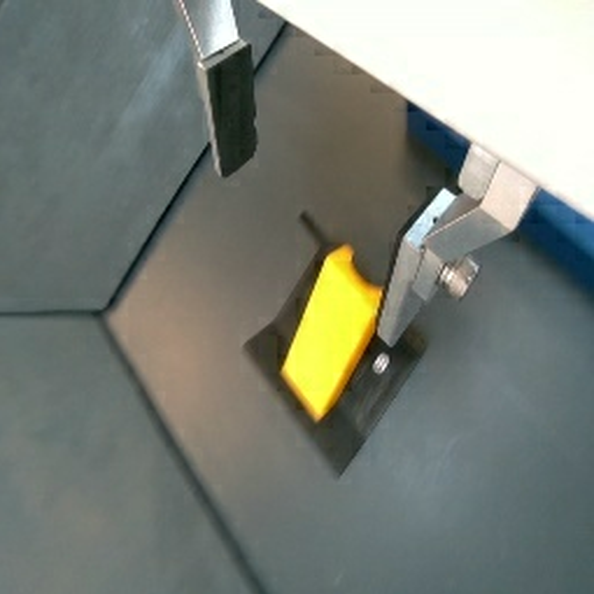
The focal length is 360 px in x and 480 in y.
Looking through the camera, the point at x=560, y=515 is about 0.27 m away.
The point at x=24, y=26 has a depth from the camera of 0.34 m.
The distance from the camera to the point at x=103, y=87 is 0.37 m.
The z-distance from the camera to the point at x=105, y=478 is 0.34 m.
